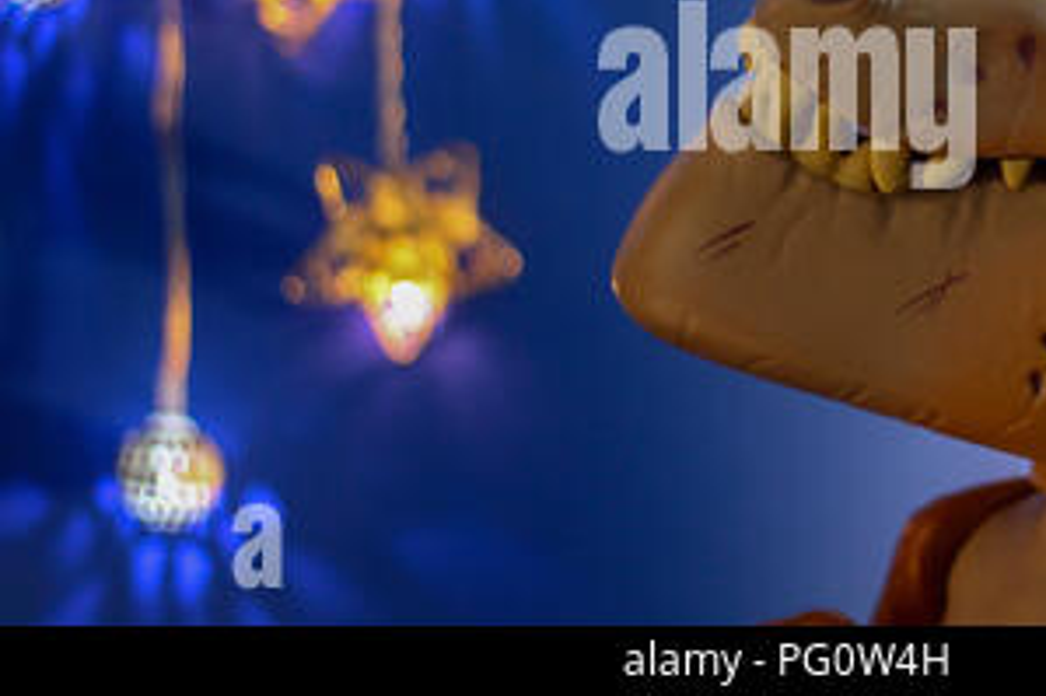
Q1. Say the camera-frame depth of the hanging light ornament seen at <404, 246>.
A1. It's 0.576 meters away.

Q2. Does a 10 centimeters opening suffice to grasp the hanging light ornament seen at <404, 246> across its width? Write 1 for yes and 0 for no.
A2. 1

